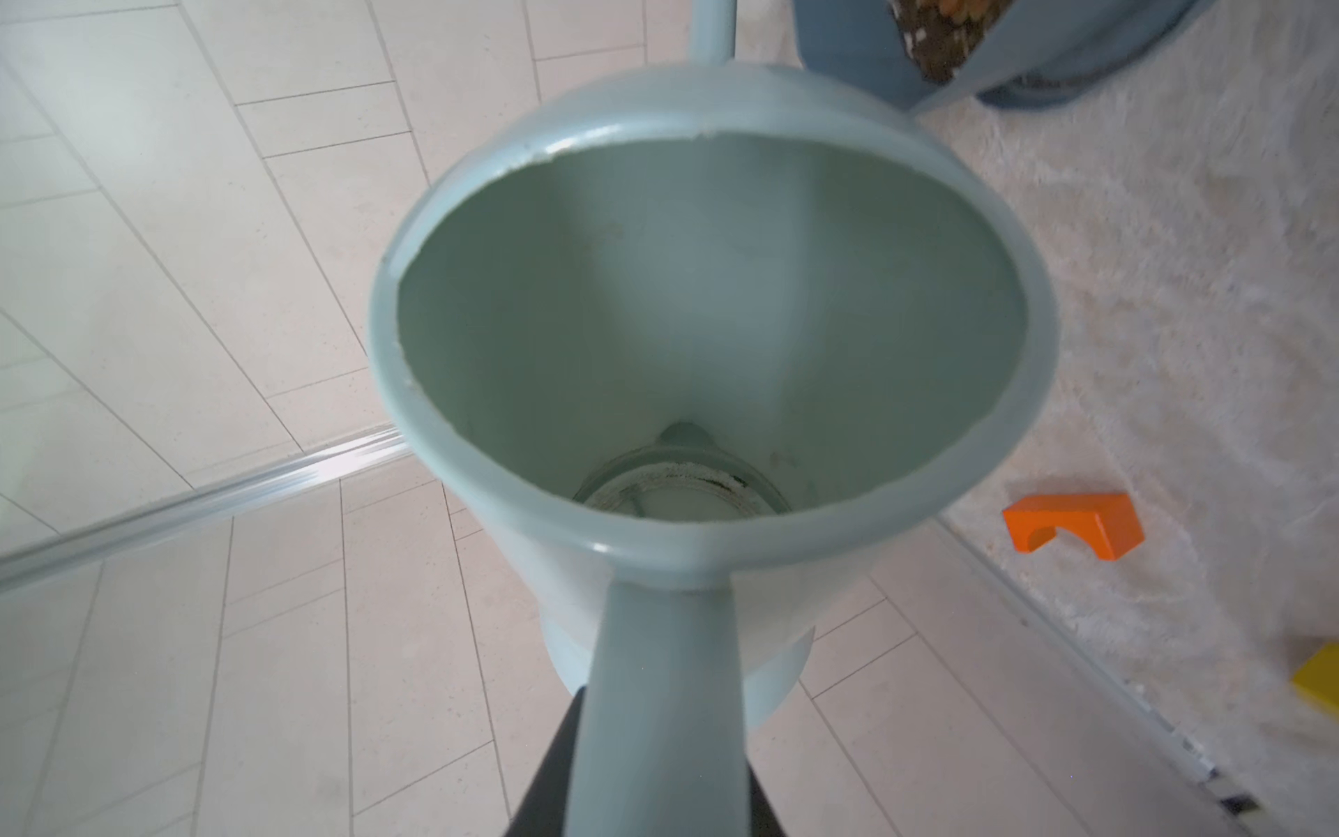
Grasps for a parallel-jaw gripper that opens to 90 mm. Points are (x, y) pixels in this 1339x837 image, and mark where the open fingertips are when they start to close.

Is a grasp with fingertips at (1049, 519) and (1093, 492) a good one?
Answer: No

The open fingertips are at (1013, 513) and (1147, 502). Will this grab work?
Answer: Yes

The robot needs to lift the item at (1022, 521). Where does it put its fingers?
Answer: [[1055, 462], [1084, 550]]

